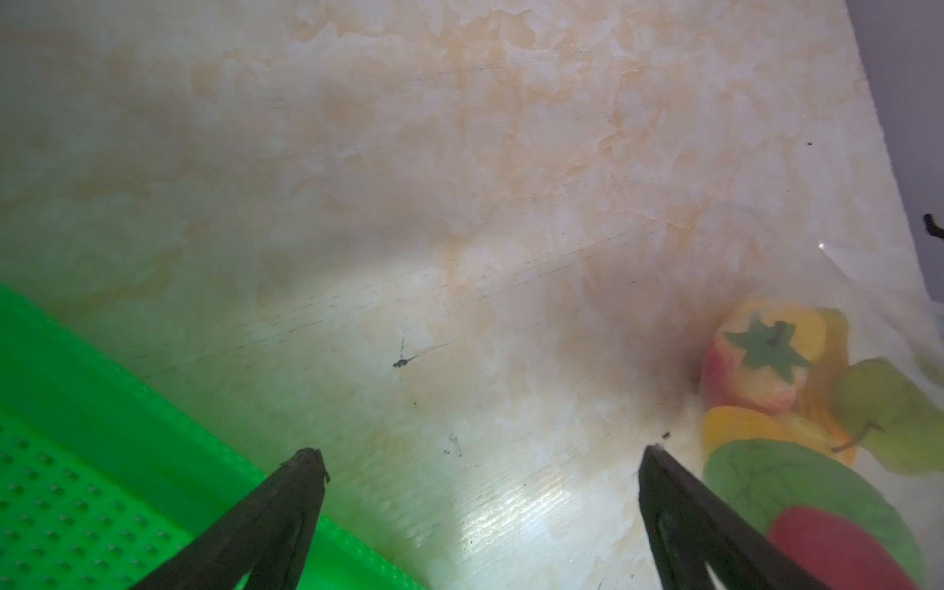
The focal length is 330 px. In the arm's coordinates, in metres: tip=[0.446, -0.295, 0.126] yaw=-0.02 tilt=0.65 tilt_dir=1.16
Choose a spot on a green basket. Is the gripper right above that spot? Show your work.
Green basket: pixel (100, 511)
Spot straight below the gripper: (421, 395)
Error right in the image: about -0.145 m
Error up in the image: about -0.040 m
Image right, in the arm's axes = (cos(yaw), sin(yaw)) = (cos(-0.02), sin(-0.02)) = (1.000, -0.020)
Image up, in the arm's axes = (-sin(yaw), cos(yaw)) = (0.020, 1.000)
Move = error right * image right + error up * image up = -0.145 * (1.000, -0.020) + (-0.040) * (0.020, 1.000) = (-0.146, -0.037) m
New position = tip + move = (0.446, -0.295) + (-0.146, -0.037) = (0.300, -0.332) m
Distance to move = sqrt((-0.146)^2 + (-0.037)^2) = 0.151 m
Lined up (within 0.02 m)? 0.151 >= 0.02, so no
